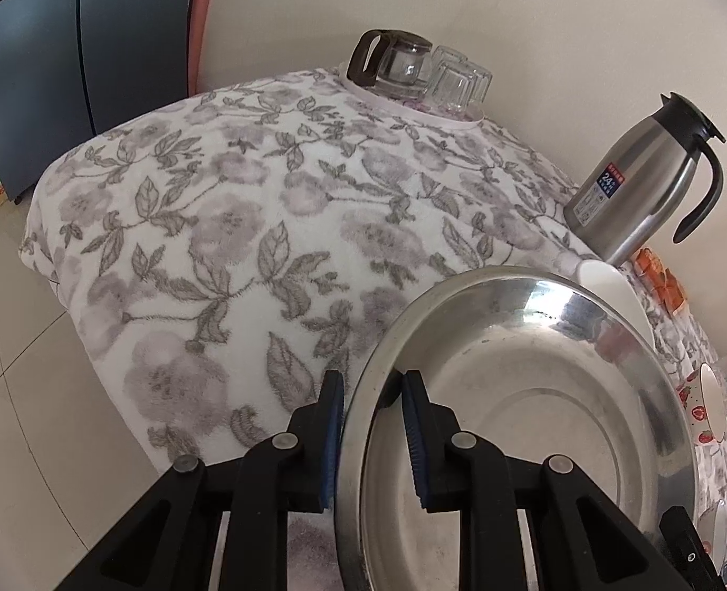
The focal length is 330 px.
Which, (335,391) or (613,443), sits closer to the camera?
(335,391)

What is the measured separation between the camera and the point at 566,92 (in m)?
0.428

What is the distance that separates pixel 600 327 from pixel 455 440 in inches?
6.14

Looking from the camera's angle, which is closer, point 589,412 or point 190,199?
point 589,412

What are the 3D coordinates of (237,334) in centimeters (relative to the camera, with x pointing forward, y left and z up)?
(19.8, 8.1, -2.5)

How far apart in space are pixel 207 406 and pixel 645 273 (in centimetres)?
57.8

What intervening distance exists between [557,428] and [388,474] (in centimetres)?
10.1

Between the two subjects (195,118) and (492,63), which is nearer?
(195,118)

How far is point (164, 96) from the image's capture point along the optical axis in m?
0.923

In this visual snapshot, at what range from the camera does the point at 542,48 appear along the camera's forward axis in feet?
1.323

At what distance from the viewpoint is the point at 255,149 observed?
0.305 meters

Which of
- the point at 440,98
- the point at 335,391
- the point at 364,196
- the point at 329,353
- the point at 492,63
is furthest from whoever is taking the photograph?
the point at 492,63

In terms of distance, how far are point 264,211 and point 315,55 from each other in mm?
744

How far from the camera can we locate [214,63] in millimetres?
958

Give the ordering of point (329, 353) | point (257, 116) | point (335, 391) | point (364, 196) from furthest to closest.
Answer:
point (257, 116), point (364, 196), point (329, 353), point (335, 391)

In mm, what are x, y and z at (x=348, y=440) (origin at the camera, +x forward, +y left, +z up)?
(91, 5, -44)

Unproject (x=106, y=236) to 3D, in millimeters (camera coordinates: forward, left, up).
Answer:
(207, 217, 50)

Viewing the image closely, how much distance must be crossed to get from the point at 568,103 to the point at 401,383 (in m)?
0.628

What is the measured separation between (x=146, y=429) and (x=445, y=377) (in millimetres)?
172

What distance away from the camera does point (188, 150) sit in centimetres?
28.5

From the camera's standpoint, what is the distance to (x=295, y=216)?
0.870 ft

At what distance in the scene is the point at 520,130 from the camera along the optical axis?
53.4cm

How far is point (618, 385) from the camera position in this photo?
0.159 meters
